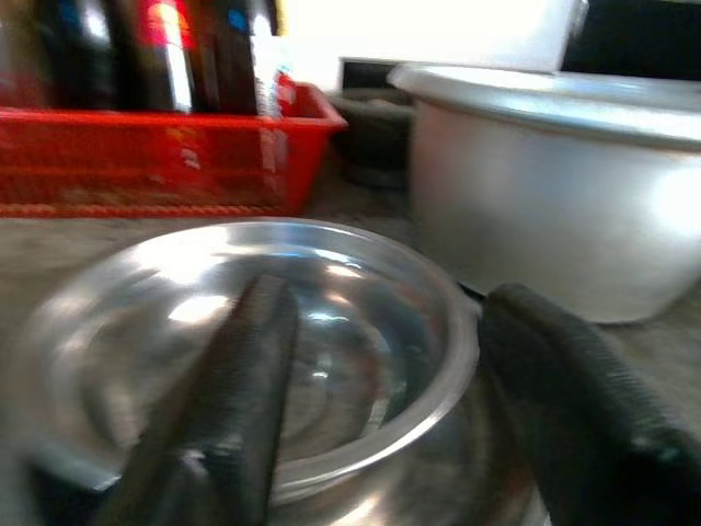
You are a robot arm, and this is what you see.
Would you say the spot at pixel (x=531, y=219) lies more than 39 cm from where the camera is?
Nope.
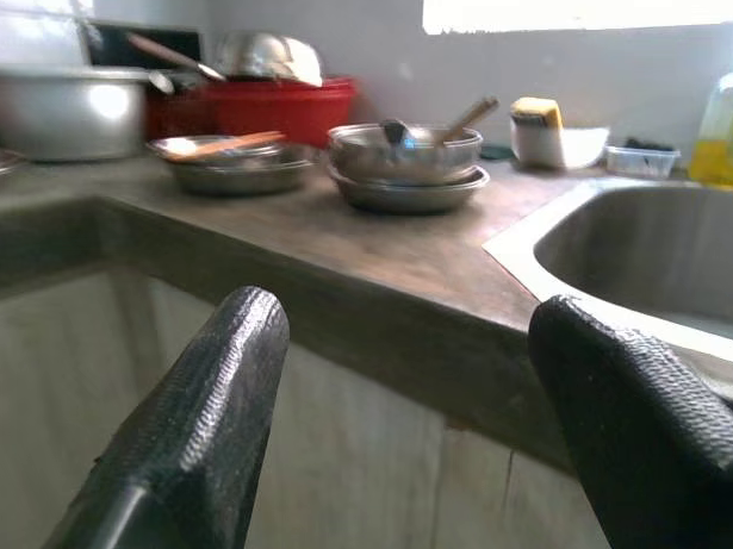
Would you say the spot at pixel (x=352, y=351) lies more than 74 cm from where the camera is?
Nope.
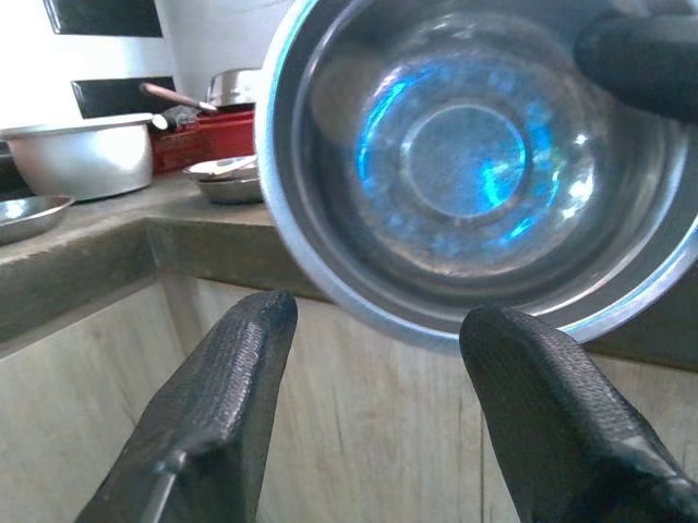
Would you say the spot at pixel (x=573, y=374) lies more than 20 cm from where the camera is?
Nope.
